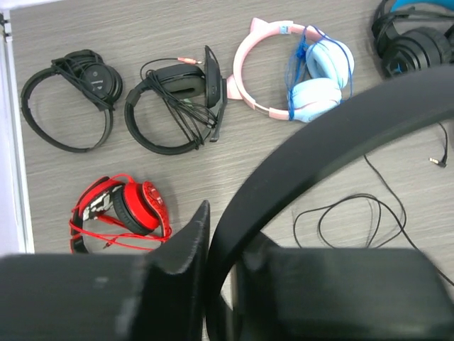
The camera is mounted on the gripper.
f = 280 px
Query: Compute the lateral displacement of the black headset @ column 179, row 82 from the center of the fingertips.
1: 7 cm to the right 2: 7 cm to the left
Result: 2: 7 cm to the left
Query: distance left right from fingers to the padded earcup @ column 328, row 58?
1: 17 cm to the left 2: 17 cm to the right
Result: 2: 17 cm to the right
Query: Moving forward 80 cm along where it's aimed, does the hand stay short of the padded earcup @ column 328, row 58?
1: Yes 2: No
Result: 2: No
